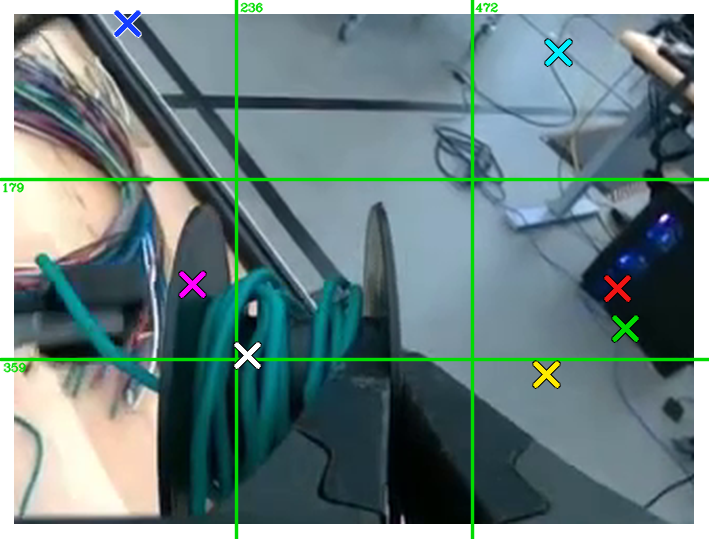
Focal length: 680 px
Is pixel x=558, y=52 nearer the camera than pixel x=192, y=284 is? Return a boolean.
False
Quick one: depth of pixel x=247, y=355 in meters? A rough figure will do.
0.1 m.
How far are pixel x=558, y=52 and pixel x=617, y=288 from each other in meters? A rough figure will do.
2.4 m.
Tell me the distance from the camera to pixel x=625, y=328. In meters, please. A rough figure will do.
2.4 m.
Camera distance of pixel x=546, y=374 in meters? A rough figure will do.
2.0 m.
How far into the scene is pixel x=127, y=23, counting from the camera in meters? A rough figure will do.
2.3 m.
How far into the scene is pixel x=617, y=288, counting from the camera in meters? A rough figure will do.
2.5 m.
